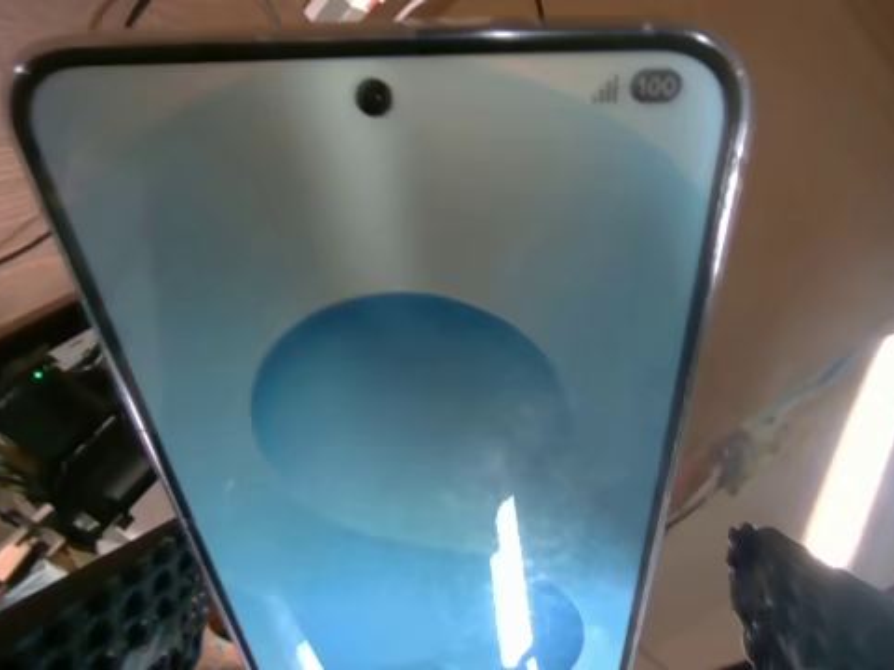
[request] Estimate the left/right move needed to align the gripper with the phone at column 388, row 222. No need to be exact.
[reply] left 1cm
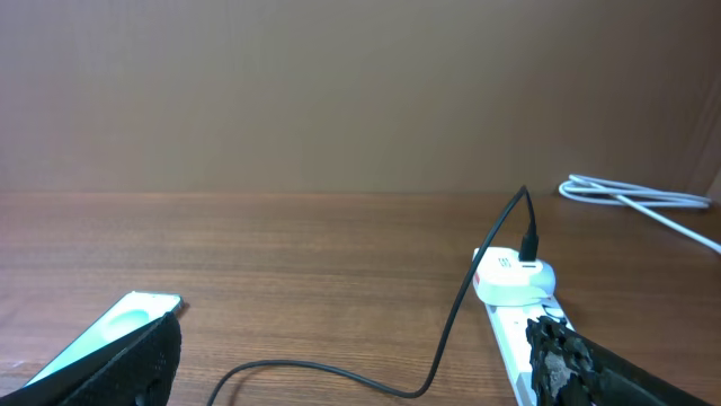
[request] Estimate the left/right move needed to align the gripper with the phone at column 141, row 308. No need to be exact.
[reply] left 22cm
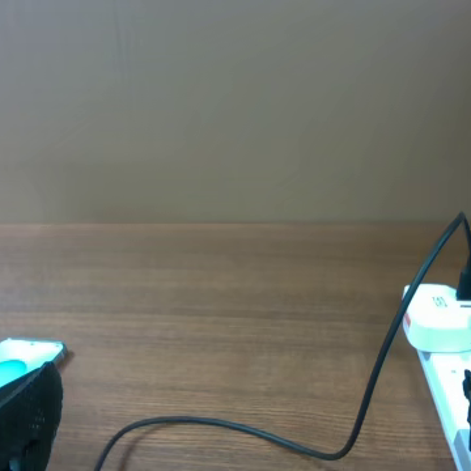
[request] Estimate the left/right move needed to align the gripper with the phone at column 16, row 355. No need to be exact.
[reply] left 22cm
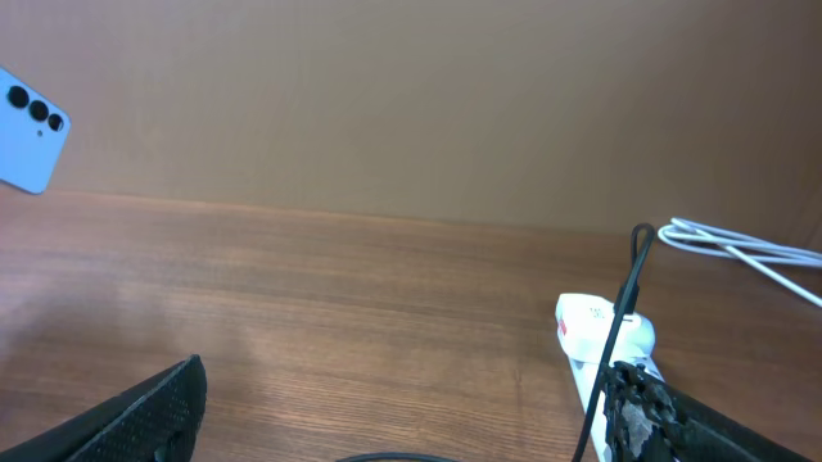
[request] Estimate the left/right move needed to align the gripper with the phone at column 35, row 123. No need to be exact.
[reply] left 27cm
